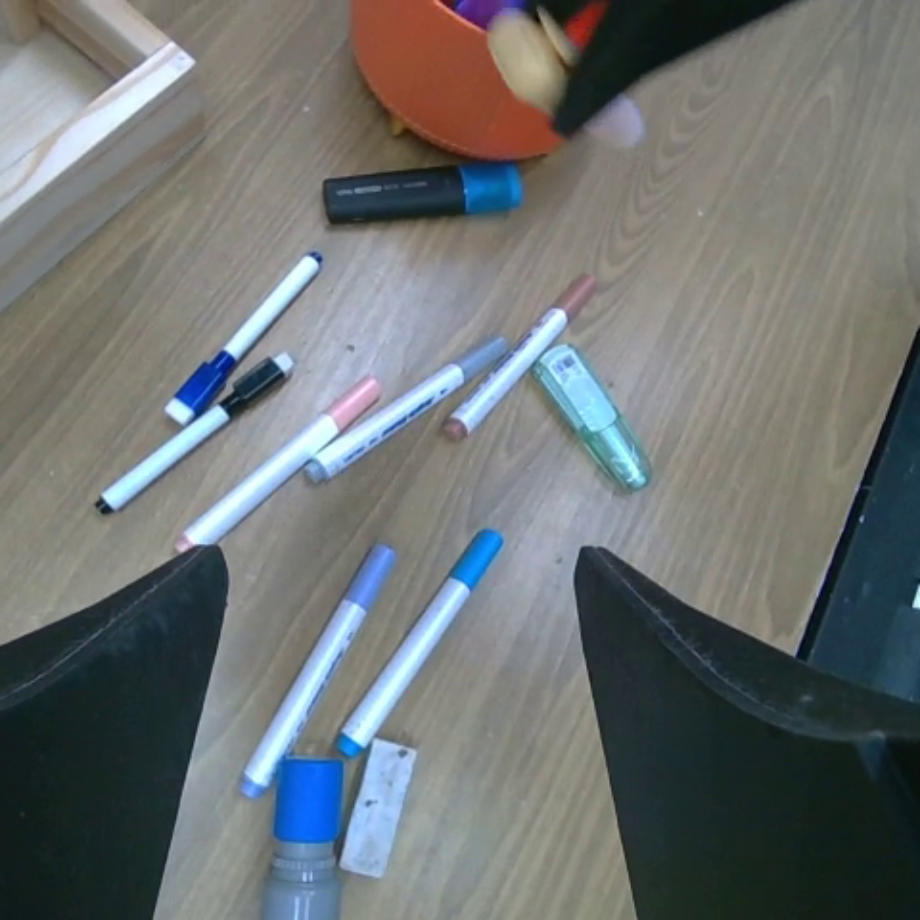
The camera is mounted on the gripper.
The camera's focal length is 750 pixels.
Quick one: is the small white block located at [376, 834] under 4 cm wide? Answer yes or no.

Yes.

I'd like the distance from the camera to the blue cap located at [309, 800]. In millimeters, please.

305 mm, roughly.

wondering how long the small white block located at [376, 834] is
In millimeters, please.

I'd put the small white block located at [376, 834] at 56 mm.

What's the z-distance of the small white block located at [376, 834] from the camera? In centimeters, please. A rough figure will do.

Approximately 32 cm.

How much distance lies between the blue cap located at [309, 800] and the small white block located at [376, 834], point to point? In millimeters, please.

Estimated: 38 mm.

